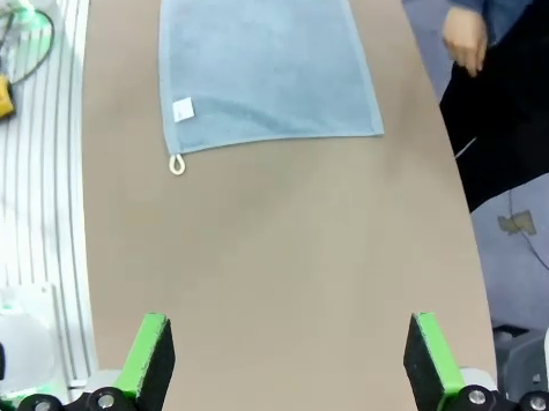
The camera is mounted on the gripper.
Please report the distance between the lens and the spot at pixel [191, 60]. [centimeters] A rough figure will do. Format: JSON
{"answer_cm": 67}
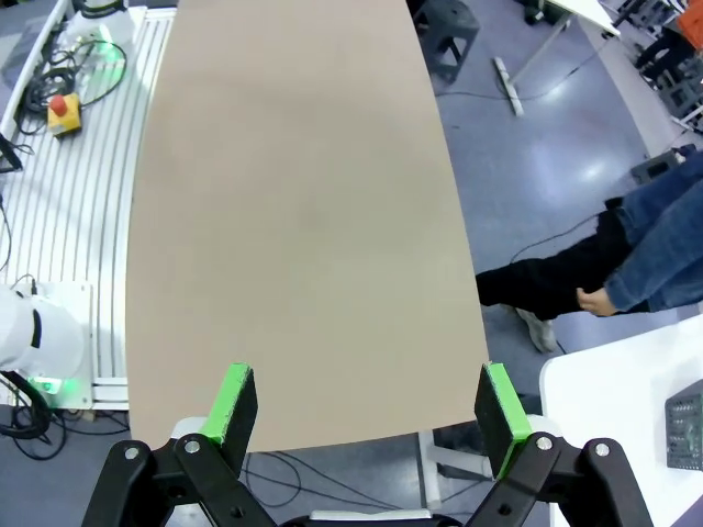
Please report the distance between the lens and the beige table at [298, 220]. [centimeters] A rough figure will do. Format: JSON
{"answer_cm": 66}
